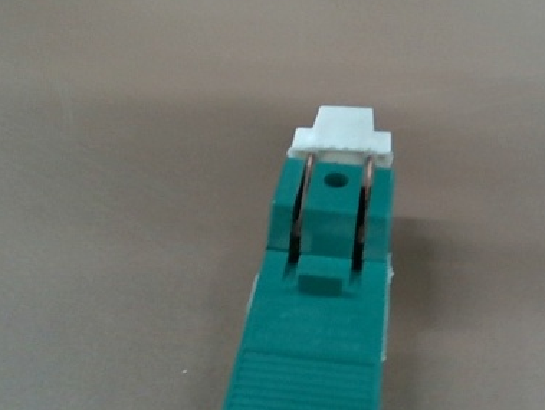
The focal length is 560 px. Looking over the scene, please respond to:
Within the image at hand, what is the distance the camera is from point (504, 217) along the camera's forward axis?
0.249 m

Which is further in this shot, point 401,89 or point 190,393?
point 401,89

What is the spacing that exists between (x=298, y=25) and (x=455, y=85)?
0.421 ft

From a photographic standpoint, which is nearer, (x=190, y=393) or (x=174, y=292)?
(x=190, y=393)

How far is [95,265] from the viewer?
0.235 meters

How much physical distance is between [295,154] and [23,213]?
130mm

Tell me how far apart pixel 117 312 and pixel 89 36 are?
0.247 meters

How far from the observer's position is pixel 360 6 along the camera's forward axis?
44.0cm

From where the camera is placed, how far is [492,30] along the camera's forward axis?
405 mm

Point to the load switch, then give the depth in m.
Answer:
(315, 356), 0.162 m

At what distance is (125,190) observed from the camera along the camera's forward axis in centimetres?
27.2

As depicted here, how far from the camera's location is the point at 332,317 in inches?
6.77

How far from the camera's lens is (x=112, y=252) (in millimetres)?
240

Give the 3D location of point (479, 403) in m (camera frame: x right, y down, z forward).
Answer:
(0.070, 0.067, 0.178)

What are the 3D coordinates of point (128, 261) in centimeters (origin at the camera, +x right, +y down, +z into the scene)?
(-5.8, 2.3, 23.6)

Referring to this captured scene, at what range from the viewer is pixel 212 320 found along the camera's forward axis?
0.211 meters

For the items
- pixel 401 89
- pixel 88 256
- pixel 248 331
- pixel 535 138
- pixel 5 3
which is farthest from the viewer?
pixel 5 3

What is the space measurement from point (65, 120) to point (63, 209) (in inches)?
3.02
